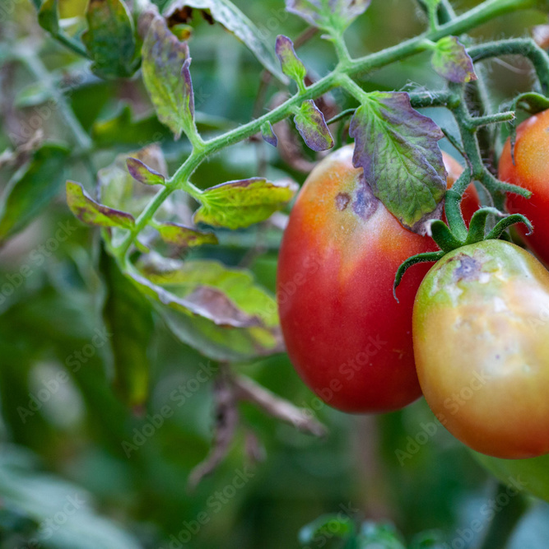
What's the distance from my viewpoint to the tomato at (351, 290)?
approximately 28.0 centimeters

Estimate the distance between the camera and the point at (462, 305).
approximately 25.2 centimeters

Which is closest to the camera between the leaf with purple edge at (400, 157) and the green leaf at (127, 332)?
the leaf with purple edge

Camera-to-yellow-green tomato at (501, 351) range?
approximately 24.5 centimeters

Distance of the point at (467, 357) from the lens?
approximately 24.7 centimeters

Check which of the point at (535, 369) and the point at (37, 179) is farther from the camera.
the point at (37, 179)

